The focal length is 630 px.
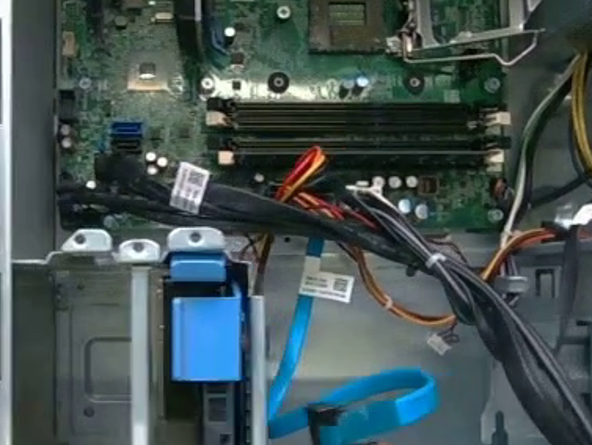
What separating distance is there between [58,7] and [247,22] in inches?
4.07

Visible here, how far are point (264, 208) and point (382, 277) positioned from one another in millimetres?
117

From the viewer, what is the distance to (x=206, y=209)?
0.265 meters

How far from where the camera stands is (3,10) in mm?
181

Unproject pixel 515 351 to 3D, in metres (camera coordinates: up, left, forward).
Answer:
(-0.051, -0.085, 0.253)

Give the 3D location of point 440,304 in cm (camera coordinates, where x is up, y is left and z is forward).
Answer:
(-4.6, -8.0, 36.1)

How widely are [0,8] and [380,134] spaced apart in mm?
214

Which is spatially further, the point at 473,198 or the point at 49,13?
the point at 473,198

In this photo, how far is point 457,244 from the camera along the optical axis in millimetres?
359

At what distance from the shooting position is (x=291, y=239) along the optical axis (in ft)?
1.140

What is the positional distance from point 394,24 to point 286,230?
150 millimetres

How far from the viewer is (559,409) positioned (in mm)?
241

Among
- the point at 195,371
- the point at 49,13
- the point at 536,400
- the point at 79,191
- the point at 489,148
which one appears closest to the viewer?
the point at 195,371

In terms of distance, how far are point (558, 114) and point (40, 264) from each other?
30.0 cm

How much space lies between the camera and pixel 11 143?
0.588ft

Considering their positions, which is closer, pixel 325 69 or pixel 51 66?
pixel 51 66

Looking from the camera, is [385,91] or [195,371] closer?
[195,371]

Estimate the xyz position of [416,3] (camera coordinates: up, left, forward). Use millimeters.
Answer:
(117, -64, 352)

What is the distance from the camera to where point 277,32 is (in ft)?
1.144

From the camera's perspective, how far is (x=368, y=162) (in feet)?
1.102

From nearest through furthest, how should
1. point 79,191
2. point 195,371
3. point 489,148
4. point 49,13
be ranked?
point 195,371, point 79,191, point 49,13, point 489,148

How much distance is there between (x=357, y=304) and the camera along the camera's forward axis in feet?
1.175

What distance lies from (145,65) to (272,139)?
80 millimetres
